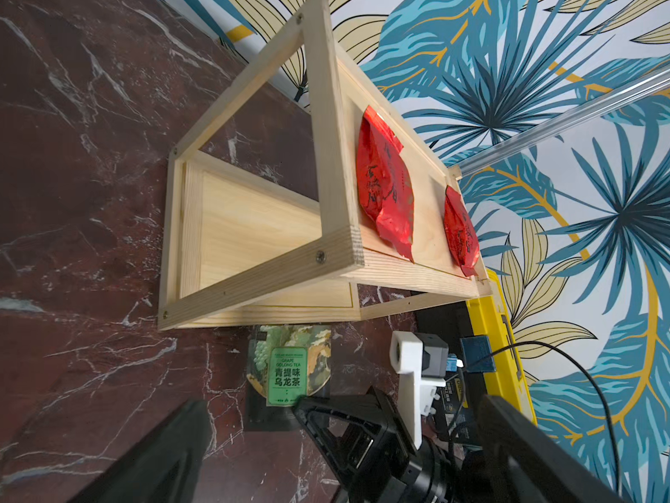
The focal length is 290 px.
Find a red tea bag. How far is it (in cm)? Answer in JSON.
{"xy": [384, 184], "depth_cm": 19.0}
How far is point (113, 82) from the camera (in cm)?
29.4
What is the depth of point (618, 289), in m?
0.64
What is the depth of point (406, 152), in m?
0.31
